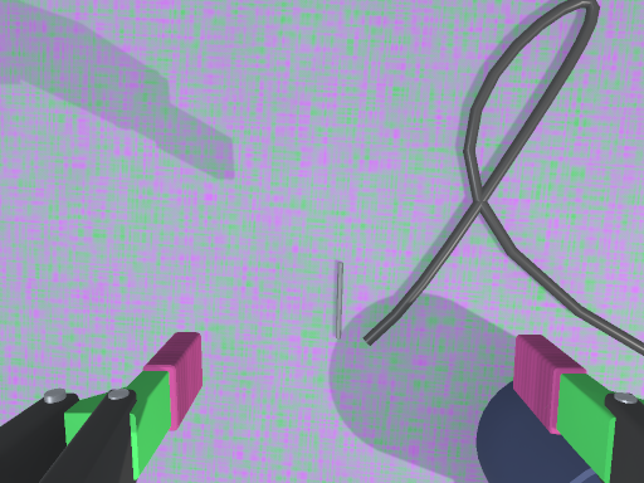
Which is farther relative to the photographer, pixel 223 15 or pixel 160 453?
pixel 160 453

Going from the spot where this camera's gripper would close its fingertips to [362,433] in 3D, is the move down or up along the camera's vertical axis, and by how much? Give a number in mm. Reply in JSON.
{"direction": "down", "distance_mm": 78}

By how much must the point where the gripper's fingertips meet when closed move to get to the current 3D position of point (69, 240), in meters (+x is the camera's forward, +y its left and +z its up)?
(0.137, 0.166, 0.040)

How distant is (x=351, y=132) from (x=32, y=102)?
0.630 ft

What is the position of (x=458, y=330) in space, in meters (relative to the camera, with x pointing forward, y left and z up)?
(0.296, -0.082, -0.053)

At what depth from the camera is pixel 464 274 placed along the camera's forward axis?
292mm

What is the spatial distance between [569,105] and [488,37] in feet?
0.196

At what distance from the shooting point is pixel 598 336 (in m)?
0.292

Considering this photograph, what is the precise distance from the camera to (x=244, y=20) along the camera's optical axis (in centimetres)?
28.5

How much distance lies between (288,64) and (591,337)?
9.42 inches

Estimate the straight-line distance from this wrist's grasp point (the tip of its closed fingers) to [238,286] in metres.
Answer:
0.149

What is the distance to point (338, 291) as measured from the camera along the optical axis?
0.294m

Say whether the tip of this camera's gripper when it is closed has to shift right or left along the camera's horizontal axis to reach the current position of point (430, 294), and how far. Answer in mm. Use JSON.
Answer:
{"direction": "right", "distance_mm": 53}

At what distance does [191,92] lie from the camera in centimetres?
29.0

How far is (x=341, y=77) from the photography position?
285mm

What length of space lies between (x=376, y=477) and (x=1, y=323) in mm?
253

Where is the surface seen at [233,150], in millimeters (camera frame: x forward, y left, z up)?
(292, 52, 54)

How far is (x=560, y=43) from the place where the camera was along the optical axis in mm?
277

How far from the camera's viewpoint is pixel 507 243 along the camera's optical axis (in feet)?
0.927

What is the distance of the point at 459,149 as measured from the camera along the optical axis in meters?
0.285

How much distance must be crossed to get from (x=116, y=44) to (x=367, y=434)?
0.913 feet

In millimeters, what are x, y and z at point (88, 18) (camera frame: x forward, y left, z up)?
(289, 137, 131)

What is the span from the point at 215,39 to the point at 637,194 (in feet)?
0.847
